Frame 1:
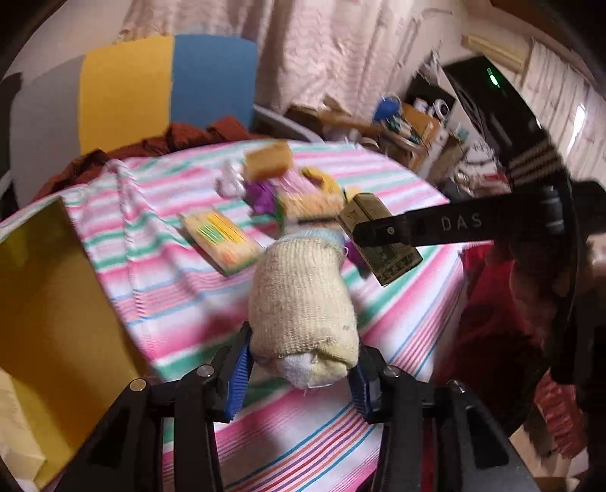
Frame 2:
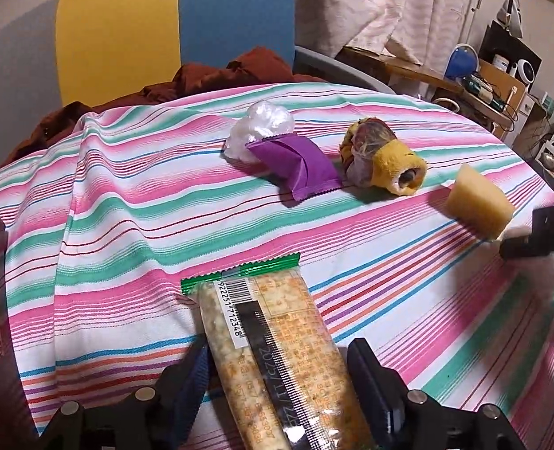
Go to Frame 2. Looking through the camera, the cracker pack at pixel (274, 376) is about 8.6 centimetres away.
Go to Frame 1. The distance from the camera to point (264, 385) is 15.9 centimetres.
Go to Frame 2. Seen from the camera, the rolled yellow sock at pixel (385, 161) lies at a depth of 18.6 centimetres.
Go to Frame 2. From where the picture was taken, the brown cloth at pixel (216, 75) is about 41.6 centimetres away.
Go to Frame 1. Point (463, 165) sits 201.2 centimetres from the camera.
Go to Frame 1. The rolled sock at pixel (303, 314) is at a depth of 9.3 centimetres.
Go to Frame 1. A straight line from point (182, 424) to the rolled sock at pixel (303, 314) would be 6.2 centimetres long.
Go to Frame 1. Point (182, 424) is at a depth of 4.8 centimetres.
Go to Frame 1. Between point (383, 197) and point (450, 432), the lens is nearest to point (450, 432).
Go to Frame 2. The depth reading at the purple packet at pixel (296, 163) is 18.9 centimetres.
